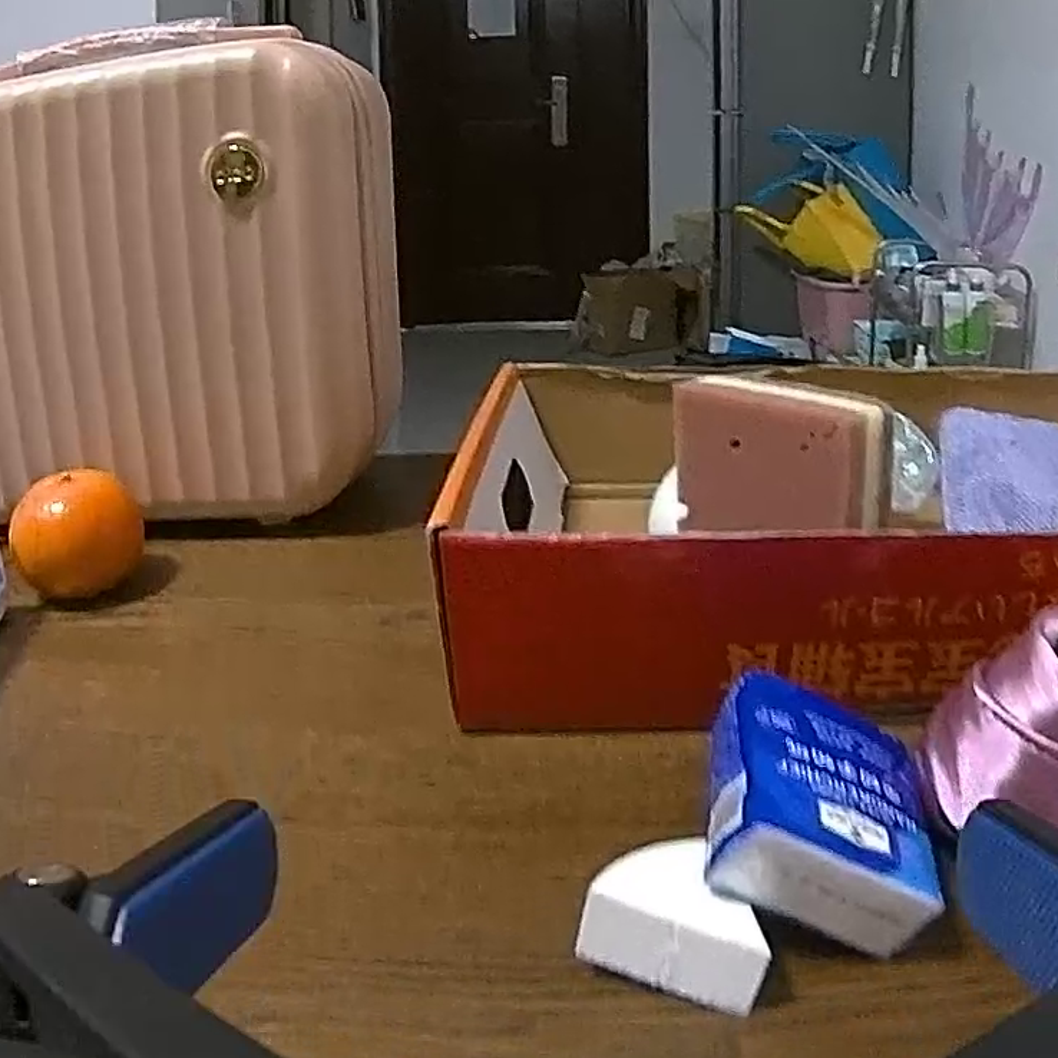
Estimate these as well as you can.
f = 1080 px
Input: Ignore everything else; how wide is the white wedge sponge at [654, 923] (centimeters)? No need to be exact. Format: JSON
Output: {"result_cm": 4}
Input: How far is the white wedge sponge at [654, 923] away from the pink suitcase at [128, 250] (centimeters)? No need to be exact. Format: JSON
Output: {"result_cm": 39}
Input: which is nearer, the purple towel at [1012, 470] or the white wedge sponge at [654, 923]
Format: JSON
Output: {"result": "white wedge sponge"}
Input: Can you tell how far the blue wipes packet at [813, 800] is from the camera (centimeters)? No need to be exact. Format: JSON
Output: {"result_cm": 24}
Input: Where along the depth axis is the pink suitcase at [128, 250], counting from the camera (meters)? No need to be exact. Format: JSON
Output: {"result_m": 0.44}
